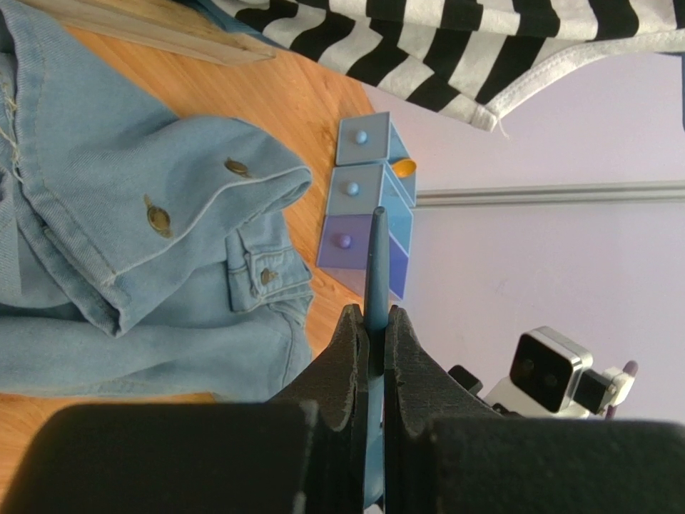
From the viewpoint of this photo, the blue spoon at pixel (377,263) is 133 millimeters away.
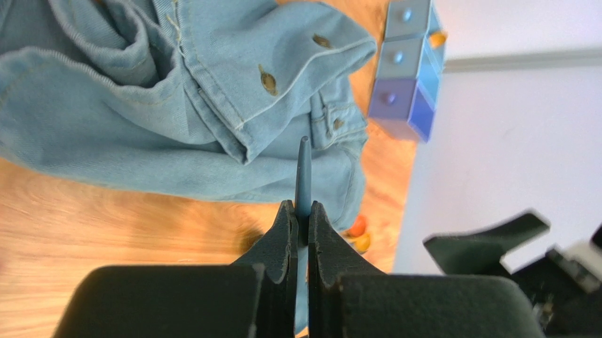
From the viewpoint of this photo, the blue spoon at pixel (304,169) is 136 millimeters away.
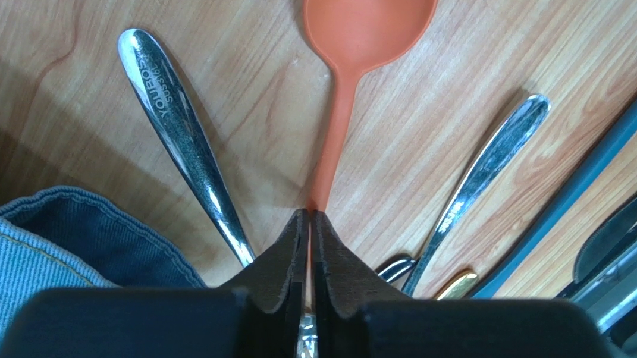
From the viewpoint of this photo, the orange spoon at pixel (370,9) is 123 millimeters away.
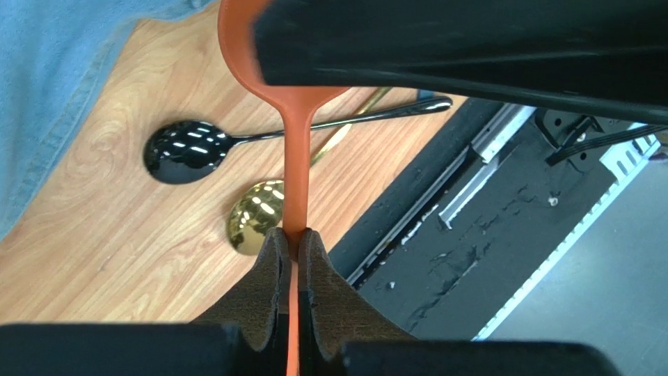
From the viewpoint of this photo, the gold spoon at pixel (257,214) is 287 millimeters away.
